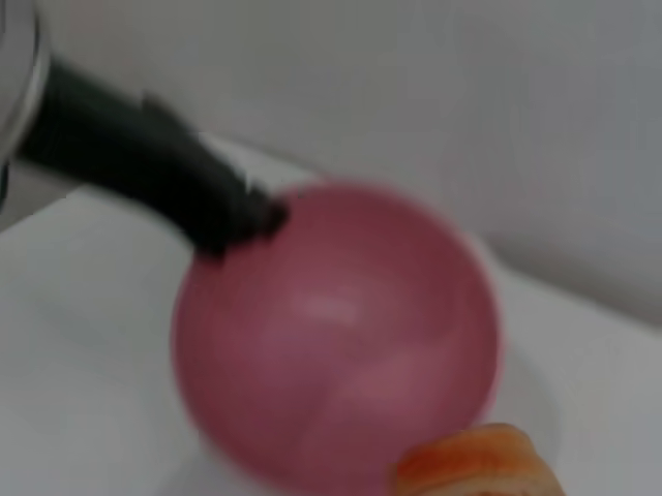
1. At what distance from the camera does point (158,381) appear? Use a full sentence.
The camera is separated from point (158,381) by 445 millimeters.
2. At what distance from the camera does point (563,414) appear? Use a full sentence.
The camera is separated from point (563,414) by 396 millimeters.
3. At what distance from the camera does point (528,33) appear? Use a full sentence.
The camera is separated from point (528,33) by 389 millimeters.
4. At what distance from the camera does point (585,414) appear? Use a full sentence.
The camera is separated from point (585,414) by 394 millimeters.
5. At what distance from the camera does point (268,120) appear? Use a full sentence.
The camera is separated from point (268,120) by 611 millimeters.
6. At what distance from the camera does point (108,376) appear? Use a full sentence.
The camera is separated from point (108,376) by 453 millimeters.
